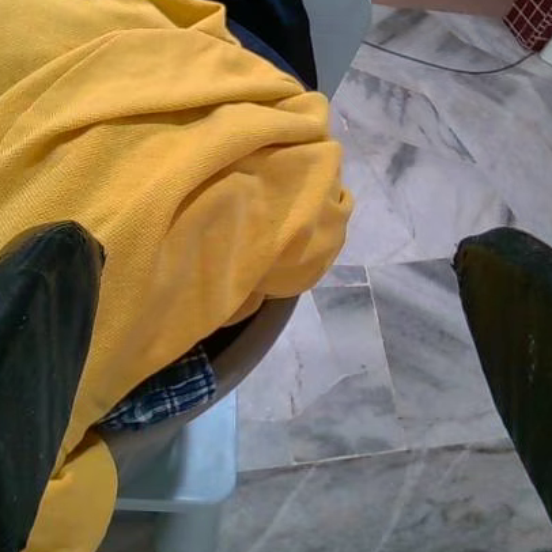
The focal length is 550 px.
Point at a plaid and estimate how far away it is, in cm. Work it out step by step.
Pixel: (181, 386)
Opposite edges: (121, 428), (211, 368)
Size in the image = √((211 − 121)² + (428 − 368)²) = 108 px
Actual size ≈ 4.4 cm
Depth = focal length × actual size ÷ size in the image = 550 × 4.4 ÷ 108 = 22.4 cm
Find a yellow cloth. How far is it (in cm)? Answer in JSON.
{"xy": [26, 106], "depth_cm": 19.5}
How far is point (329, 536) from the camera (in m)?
0.80
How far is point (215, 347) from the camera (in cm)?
26.6
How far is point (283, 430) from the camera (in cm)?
87.3
